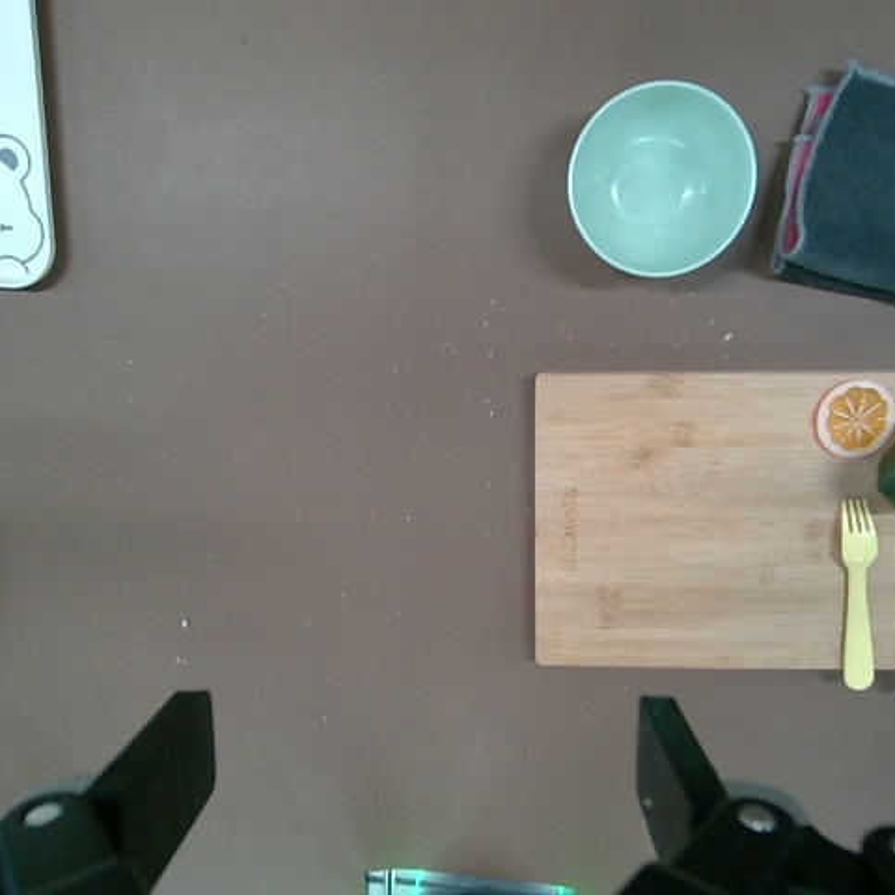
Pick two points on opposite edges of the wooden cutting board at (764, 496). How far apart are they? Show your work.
Actual span ≈ 23.4 cm
Edges: (764, 373), (764, 666)
Apparent span = 666 − 373 = 293 px
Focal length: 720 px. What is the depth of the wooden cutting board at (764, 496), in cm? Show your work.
Distance from the camera = focal length × actual span / apparent span = 720 × 23.4 / 293 = 57.5 cm
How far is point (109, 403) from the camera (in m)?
0.578
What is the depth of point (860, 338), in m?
0.524
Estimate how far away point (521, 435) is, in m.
0.559
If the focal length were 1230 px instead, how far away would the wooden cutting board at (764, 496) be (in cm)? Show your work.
Distance from the camera = focal length × actual span / apparent span = 1230 × 23.4 / 293 = 98.2 cm
